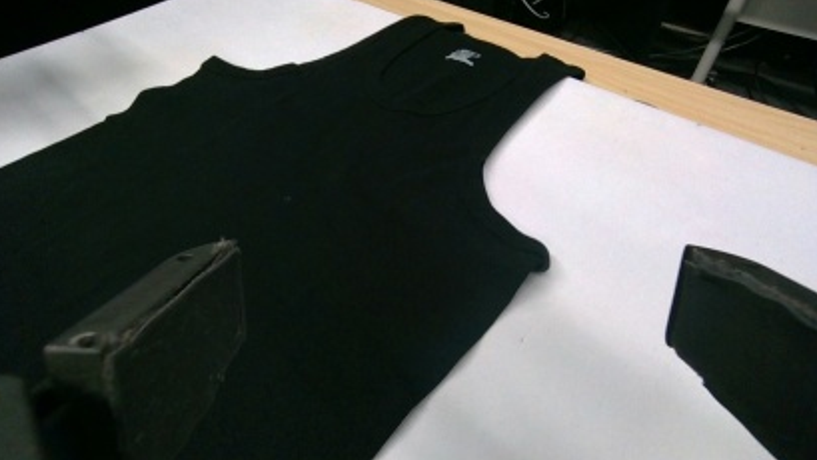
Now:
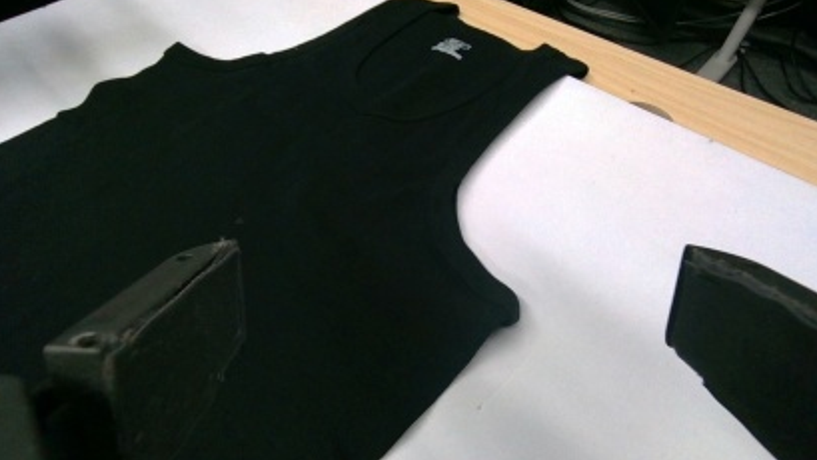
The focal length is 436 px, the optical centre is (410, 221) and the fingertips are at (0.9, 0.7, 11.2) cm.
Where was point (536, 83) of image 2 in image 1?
[541, 83]
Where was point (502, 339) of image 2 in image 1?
[536, 284]
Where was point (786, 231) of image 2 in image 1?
[773, 193]
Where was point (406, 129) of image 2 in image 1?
[431, 121]
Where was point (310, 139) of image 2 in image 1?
[345, 131]
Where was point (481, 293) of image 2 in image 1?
[514, 246]
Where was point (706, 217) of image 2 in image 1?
[701, 183]
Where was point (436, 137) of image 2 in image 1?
[458, 127]
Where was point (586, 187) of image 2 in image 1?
[595, 163]
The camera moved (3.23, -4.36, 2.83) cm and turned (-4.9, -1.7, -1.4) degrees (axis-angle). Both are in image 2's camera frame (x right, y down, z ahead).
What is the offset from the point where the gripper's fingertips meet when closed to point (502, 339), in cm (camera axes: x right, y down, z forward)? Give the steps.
Same point in image 1: (536, 284)
Lens distortion: small
With the camera's turn undone = (536, 284) rotated by (4.9, 1.7, 1.4) degrees = (548, 250)
Disparity in y = 250 - 339 = -89 px
Pixels from centre = 250 - 221 = 29 px
Depth = (focal length * move down - pixels from centre * move ahead) / disparity = (436 * (-4.36) - 29 * 2.83) / (-89) = (-1900.96 - 82.07) / (-89) = -1983.03 / (-89) = 22.3 cm
Right of the camera = (x - centre x) * depth / focal length = (502 - 410) * 22.3 / 436 = 4.7 cm
Down from the camera = (y - centre y) * depth / focal length = (339 - 221) * 22.3 / 436 = 6.0 cm
From the fingertips = (right, down, depth) - fingertips = (4.7, 6.0, 22.3) - (0.9, 0.7, 11.2) = (3.8, 5.3, 11.1) cm
Is that point where the fingertips would close? no
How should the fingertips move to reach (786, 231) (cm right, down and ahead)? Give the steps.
Same point in image 1: (773, 193)
Lens distortion: small
With the camera's turn undone = (773, 193) rotated by (4.9, 1.7, 1.4) degrees = (800, 163)
Disparity in y = 163 - 231 = -68 px
Pixels from centre = 163 - 221 = -58 px
Depth = (focal length * move down - pixels from centre * move ahead) / disparity = (436 * (-4.36) - (-58) * 2.83) / (-68) = (-1900.96 - (-164.14)) / (-68) = -1736.82 / (-68) = 25.5 cm
Right of the camera ≈ 22.2 cm
Down from the camera ≈ 0.5 cm
From the fingertips = (right, down, depth) - fingertips = (22.2, 0.5, 25.5) - (0.9, 0.7, 11.2) = (21.3, -0.2, 14.3) cm
Is that point where the fingertips would close? no
